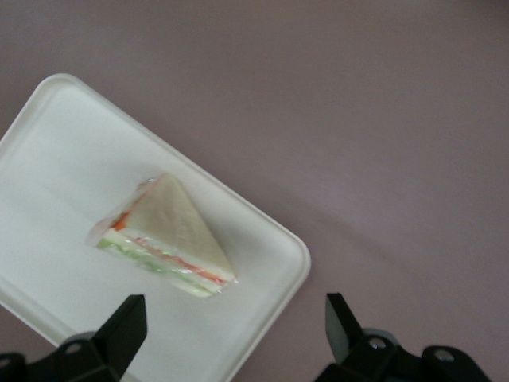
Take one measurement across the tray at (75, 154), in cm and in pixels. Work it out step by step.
Actual size ≈ 27.1 cm
Edge pixels: (55, 344), (188, 159)
Size in pixels = √((188 − 55)² + (344 − 159)²) = 228 px
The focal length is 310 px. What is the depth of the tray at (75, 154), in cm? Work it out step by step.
Depth = focal length × actual size ÷ size in pixels = 310 × 27.1 ÷ 228 = 36.8 cm
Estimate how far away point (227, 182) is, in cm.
35.8
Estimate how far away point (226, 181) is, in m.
0.36
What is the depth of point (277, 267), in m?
0.35
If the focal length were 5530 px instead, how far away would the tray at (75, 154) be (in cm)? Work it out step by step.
Depth = focal length × actual size ÷ size in pixels = 5530 × 27.1 ÷ 228 = 657.3 cm
